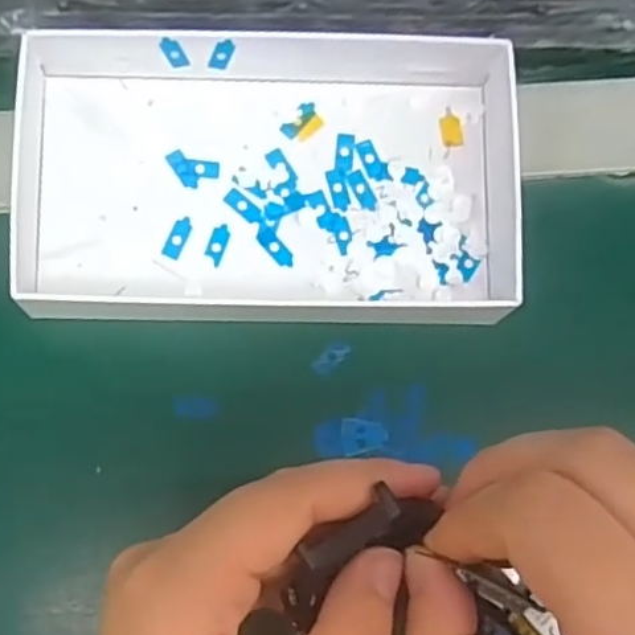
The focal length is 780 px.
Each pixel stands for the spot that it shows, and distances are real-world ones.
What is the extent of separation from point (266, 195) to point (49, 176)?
0.268 ft

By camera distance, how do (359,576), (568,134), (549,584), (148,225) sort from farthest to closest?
(568,134) → (148,225) → (359,576) → (549,584)

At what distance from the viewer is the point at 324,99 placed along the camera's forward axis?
0.316 m

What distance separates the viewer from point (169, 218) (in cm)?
29.7

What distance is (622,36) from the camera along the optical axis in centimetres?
33.2

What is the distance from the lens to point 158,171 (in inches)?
11.87

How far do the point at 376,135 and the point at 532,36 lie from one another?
2.90 inches

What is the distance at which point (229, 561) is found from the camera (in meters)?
0.173

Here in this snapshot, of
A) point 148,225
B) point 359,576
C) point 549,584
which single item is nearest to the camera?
point 549,584

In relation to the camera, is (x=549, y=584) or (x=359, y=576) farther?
(x=359, y=576)

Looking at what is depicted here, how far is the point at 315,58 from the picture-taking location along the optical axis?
1.037ft

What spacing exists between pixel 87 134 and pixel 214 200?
0.178 ft

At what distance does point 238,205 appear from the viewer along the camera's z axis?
0.989 feet

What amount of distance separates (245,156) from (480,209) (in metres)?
0.091

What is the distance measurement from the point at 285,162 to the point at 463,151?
6.8 centimetres

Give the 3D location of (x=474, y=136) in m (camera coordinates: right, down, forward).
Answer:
(0.058, -0.067, 0.317)

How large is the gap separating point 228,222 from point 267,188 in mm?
20

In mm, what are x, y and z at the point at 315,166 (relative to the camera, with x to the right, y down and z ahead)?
(-2, -56, 309)

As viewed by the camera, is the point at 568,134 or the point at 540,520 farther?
the point at 568,134

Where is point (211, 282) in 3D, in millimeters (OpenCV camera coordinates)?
(-40, -13, 292)

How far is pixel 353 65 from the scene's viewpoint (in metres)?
0.319

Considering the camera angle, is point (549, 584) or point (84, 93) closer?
point (549, 584)

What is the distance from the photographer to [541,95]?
32.6 centimetres
